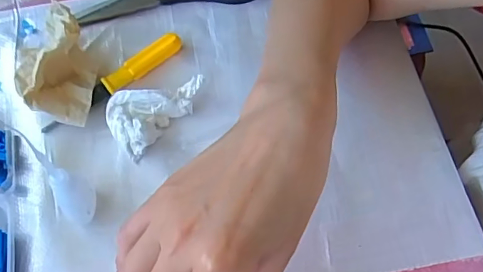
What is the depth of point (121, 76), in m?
0.411
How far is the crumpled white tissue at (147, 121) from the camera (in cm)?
40.2
